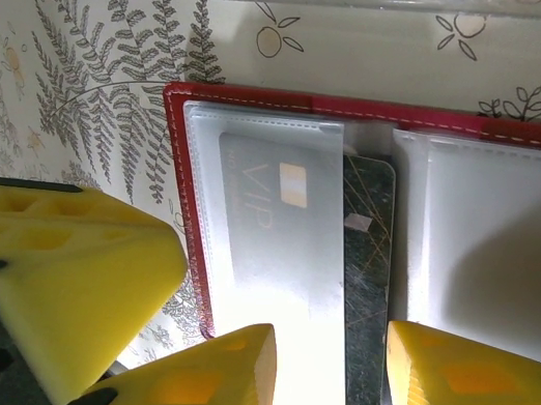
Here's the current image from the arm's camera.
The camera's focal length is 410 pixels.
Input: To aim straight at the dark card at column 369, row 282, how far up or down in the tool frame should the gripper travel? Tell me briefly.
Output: I'd say 0.2 inches up.
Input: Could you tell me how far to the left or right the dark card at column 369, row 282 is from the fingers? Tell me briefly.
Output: Maybe 0.4 inches to the right.
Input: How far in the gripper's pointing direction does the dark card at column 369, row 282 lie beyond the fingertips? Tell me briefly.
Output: About 0.6 inches along the axis.
